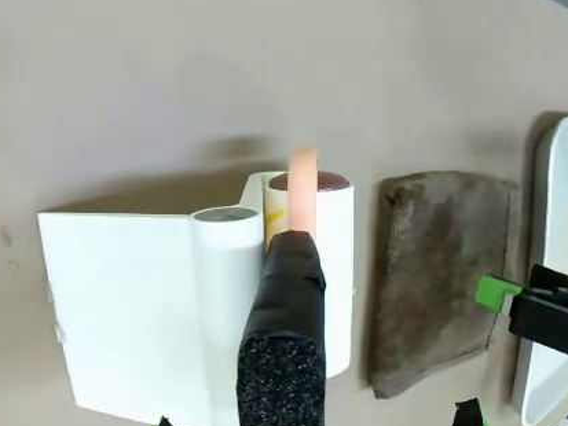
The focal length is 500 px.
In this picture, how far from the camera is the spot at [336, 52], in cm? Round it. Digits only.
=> 30
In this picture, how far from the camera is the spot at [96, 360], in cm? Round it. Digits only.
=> 22
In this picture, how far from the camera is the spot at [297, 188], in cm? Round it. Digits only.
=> 21
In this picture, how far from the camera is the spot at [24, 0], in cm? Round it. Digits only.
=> 19
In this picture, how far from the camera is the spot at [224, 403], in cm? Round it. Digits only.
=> 18
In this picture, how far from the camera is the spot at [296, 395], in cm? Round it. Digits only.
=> 11
